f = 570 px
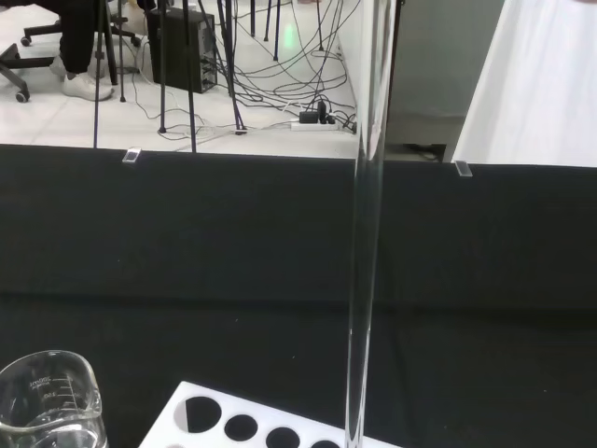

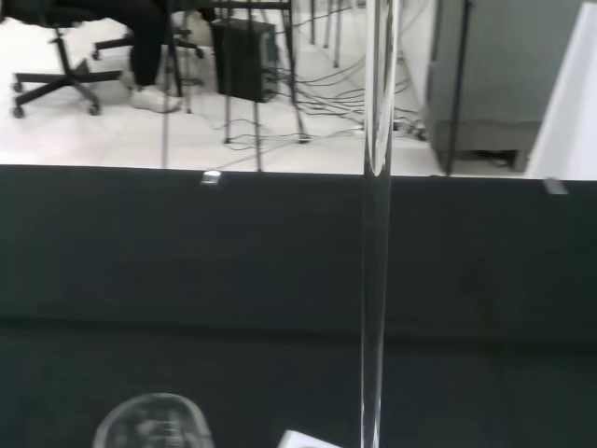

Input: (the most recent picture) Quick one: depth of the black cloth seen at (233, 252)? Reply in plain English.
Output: About 68.9 cm.
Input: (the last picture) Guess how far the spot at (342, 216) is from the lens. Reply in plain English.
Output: The camera is 75.6 cm from the spot at (342, 216).
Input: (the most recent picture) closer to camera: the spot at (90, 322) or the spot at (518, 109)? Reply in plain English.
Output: The spot at (90, 322), it seems.
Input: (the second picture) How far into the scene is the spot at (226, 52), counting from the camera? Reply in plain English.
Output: I'd estimate 258.7 cm.
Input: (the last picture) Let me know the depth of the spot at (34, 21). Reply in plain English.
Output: Approximately 254.8 cm.
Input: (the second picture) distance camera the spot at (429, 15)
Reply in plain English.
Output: The camera is 240.7 cm from the spot at (429, 15).
